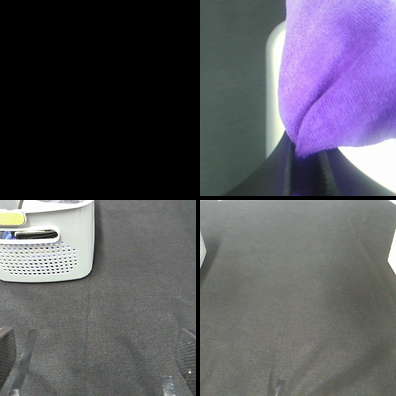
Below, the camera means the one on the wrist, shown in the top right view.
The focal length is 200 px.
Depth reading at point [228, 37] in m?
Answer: ~0.545 m
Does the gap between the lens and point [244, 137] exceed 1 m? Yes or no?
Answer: no
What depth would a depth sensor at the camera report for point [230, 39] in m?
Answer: ~0.543 m
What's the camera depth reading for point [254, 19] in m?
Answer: ~0.548 m
